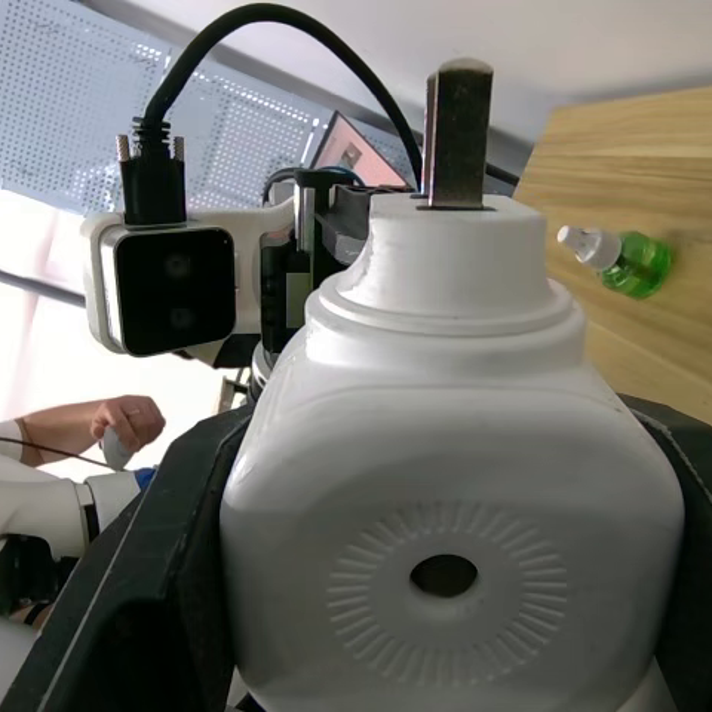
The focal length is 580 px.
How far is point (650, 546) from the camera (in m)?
0.07
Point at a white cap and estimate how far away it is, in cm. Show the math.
Location: (595, 248)
Edges: (560, 230), (615, 257)
Apparent size = √((615 − 560)² + (257 − 230)²) = 61 px
Actual size ≈ 4.1 cm
Distance = focal length × actual size / apparent size = 580 × 4.1 / 61 = 39.0 cm
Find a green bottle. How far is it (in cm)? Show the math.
Location: (632, 260)
Edges: (558, 234), (665, 277)
Apparent size = √((665 − 558)² + (277 − 234)²) = 115 px
Actual size ≈ 8.0 cm
Distance = focal length × actual size / apparent size = 580 × 8.0 / 115 = 40.3 cm
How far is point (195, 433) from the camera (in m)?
0.08
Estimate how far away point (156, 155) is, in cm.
18.0
